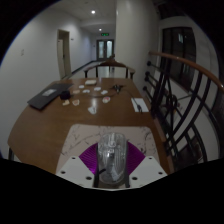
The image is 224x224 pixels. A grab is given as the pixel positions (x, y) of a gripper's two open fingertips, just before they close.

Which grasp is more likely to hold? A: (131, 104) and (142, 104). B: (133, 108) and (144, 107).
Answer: B

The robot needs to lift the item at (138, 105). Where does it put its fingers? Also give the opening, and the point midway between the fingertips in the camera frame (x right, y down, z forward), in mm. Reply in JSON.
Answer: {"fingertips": [[135, 108], [142, 107]], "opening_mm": 34, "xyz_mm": [114, -16, 357]}

